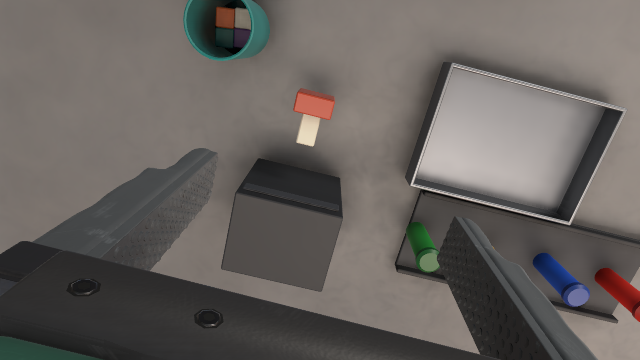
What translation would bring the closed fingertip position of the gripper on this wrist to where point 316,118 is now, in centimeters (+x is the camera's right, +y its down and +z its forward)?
(-0.9, -7.8, 23.5)

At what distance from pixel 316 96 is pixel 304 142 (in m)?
0.053

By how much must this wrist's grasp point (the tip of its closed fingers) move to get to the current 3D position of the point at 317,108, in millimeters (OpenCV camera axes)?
(-8, -86, 222)

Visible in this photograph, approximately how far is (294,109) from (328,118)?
36 millimetres

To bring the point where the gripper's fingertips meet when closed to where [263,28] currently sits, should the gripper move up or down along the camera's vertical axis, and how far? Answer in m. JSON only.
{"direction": "up", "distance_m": 0.173}

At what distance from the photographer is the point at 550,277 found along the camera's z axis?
49.8cm

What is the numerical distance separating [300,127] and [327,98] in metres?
0.043

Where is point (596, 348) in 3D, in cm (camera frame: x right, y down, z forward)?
(41.2, 25.1, 59.3)

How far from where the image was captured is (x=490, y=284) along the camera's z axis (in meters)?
0.137

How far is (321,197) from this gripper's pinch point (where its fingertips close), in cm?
24.9

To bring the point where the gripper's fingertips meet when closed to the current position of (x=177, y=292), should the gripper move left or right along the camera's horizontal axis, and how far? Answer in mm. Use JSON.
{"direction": "left", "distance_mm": 30}

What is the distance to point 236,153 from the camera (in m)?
0.513

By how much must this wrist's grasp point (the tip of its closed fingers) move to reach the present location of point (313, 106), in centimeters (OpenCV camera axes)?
(-1.2, -8.8, 22.1)

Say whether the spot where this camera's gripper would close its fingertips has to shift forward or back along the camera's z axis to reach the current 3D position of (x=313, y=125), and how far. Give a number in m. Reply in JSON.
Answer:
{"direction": "forward", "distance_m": 0.238}

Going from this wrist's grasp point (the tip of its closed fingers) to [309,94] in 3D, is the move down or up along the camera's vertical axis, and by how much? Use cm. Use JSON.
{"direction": "up", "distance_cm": 10.0}

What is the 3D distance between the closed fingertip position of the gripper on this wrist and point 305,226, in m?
0.218

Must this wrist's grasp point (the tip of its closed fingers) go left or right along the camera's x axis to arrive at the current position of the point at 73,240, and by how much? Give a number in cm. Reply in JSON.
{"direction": "left", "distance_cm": 6.2}

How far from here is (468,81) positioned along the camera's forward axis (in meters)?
0.472

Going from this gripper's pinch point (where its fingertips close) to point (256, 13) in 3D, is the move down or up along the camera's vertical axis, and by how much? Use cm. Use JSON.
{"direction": "up", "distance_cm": 17.6}

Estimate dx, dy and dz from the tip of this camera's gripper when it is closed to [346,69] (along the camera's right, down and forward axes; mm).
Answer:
(27, -145, 291)
